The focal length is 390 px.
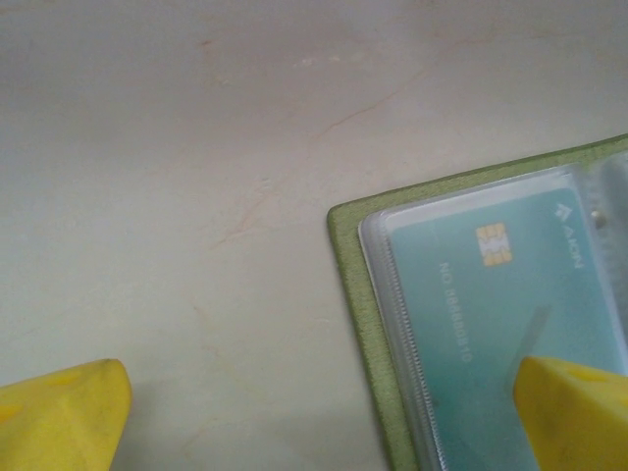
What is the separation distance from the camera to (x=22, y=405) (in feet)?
0.232

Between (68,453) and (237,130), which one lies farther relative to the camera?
(237,130)

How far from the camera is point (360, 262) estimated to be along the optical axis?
0.112m

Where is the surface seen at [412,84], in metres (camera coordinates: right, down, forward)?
(0.030, -0.046, 0.118)

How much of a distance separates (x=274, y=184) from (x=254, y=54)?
4.0 centimetres

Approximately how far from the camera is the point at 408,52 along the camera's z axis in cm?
11.9

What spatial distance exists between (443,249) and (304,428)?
0.064 metres

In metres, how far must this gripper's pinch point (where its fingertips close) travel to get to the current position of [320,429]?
0.027

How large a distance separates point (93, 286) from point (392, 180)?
92 mm

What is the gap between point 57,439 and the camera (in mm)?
72

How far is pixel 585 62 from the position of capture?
0.123 m

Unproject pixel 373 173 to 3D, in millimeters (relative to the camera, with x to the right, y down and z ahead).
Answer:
(18, -19, 116)

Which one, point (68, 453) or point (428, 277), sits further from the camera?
point (428, 277)

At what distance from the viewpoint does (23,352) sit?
4.19 inches

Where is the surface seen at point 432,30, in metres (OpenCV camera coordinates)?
(0.037, -0.064, 0.120)

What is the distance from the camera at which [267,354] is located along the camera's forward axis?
11.1cm

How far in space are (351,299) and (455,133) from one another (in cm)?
6.0

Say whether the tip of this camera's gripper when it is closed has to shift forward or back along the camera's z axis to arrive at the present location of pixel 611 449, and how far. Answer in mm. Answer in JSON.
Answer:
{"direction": "back", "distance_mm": 30}

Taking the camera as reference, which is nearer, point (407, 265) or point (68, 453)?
point (68, 453)

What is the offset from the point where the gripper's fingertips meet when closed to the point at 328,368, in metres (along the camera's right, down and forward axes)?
(0.002, 0.004, 0.018)

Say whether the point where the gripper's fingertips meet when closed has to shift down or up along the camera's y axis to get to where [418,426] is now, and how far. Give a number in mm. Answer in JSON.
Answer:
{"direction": "down", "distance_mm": 17}

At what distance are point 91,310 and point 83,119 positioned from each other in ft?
0.182

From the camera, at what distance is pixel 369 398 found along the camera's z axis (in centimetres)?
11.2

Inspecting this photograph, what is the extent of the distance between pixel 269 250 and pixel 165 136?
4.5cm

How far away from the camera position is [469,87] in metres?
0.120
